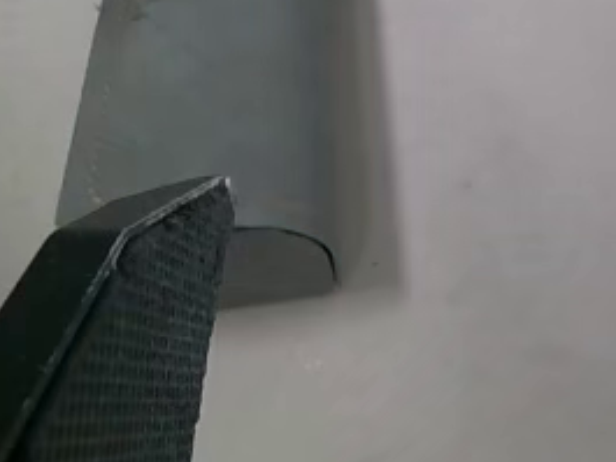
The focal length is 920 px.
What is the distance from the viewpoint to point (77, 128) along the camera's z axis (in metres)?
0.230

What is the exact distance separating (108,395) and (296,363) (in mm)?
144

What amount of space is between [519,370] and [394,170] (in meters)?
0.065

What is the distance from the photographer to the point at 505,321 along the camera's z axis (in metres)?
0.209

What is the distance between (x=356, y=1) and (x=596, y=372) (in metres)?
0.140

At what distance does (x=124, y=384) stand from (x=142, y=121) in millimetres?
155

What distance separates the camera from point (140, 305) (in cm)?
8.0

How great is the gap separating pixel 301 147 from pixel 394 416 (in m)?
0.065

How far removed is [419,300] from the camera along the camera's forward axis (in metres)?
0.217

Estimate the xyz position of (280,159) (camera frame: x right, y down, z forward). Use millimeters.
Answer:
(-6, -17, 215)

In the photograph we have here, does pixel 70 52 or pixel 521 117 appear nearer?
pixel 521 117

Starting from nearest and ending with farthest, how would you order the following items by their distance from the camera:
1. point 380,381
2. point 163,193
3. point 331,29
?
point 163,193, point 380,381, point 331,29

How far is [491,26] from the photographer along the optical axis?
0.261 meters

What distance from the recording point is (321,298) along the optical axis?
0.224 metres

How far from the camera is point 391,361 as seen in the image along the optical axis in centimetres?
21.1

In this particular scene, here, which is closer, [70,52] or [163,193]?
[163,193]

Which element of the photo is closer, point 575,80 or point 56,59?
point 575,80

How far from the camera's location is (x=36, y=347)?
69 mm

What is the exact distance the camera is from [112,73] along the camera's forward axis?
23.6cm

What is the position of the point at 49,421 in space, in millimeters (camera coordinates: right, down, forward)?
(-17, 12, 65)

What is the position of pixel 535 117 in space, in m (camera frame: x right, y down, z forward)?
(0.061, -0.030, 0.238)

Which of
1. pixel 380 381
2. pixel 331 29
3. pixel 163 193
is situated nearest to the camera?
pixel 163 193

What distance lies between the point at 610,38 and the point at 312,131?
92 millimetres
